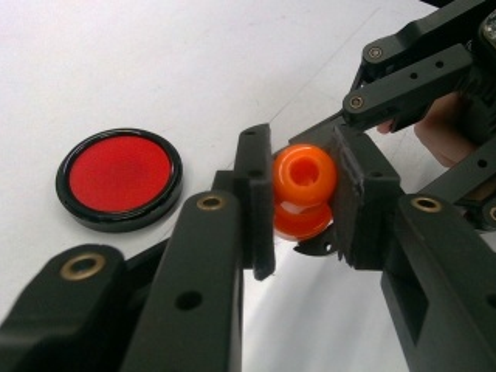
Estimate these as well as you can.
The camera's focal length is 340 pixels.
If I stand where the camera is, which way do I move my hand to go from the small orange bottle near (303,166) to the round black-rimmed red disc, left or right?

Left.

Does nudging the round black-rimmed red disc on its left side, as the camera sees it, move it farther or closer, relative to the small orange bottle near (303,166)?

Closer.

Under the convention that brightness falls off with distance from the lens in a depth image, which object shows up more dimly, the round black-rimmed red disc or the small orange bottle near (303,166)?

The round black-rimmed red disc.

